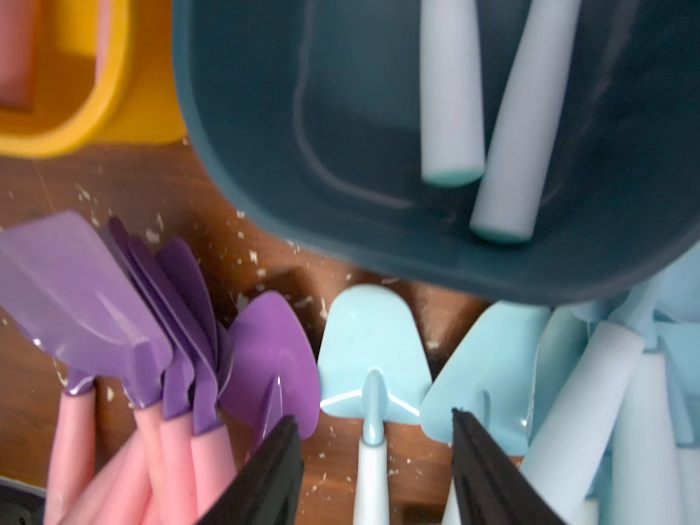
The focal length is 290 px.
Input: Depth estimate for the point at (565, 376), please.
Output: Approximately 6 inches
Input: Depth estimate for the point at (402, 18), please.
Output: Approximately 6 inches
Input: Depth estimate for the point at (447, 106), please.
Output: Approximately 5 inches
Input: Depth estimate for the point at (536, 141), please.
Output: Approximately 5 inches
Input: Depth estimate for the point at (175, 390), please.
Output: Approximately 7 inches
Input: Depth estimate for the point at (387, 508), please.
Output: Approximately 7 inches
